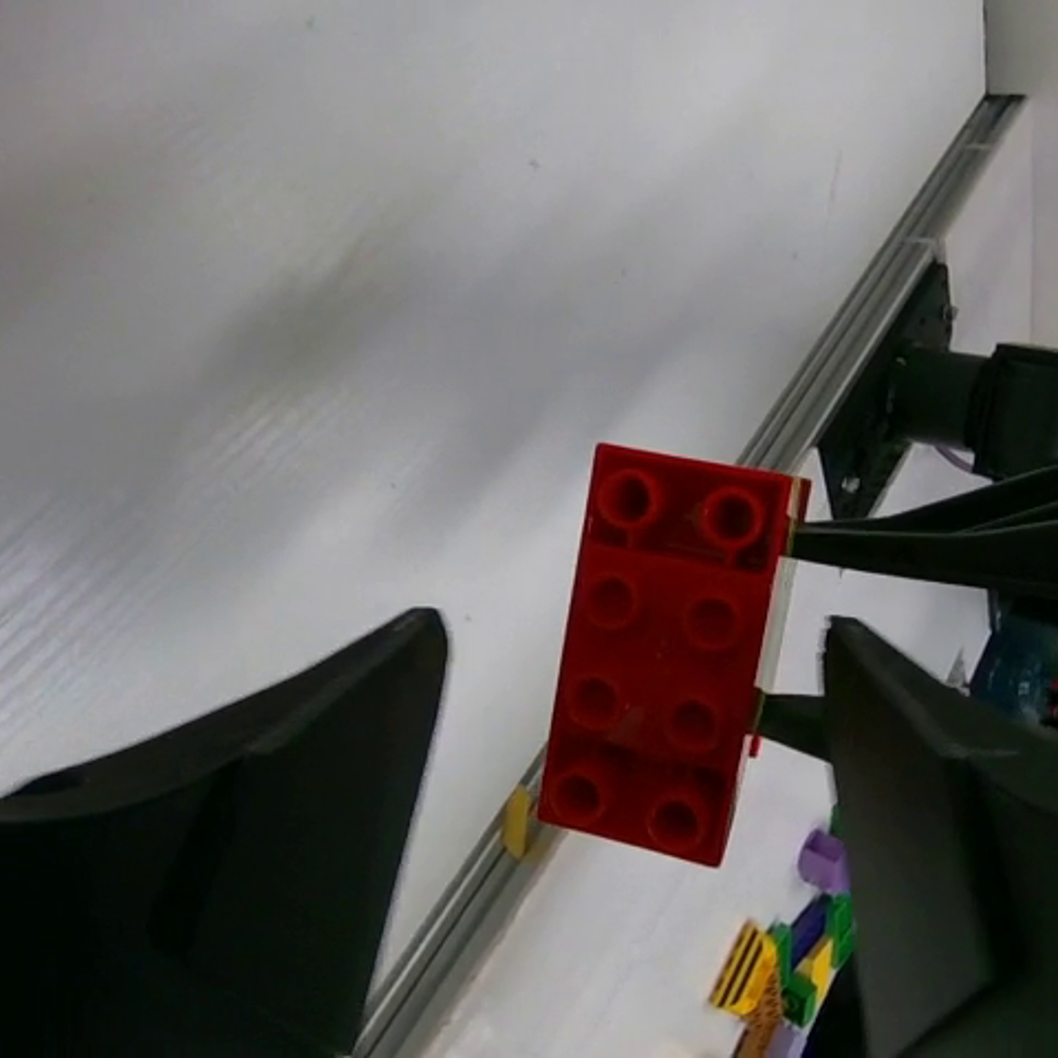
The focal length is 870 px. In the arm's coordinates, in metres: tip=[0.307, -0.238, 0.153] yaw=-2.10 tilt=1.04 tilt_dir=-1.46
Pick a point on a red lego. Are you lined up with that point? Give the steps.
Red lego: pixel (684, 545)
Spot straight below the gripper: (209, 489)
Offset right in the image ≈ 0.001 m
Offset up in the image ≈ 0.019 m, ignoring height (the point only appears below the landing spot because of the viewpoint)
Image right, in the arm's axes = (cos(yaw), sin(yaw)) = (cos(-2.10), sin(-2.10)) = (-0.505, -0.863)
Image up, in the arm's axes = (-sin(yaw), cos(yaw)) = (0.863, -0.505)
Move = offset right × image right + offset up × image up = 0.001 × (-0.505, -0.863) + 0.019 × (0.863, -0.505) = (0.016, -0.010) m
New position = tip + move = (0.307, -0.238) + (0.016, -0.010) = (0.323, -0.248) m
Length of the move = √(0.016² + (-0.010)²) = 0.019 m
Lined up (within 0.02 m)? 0.019 < 0.02, so yes
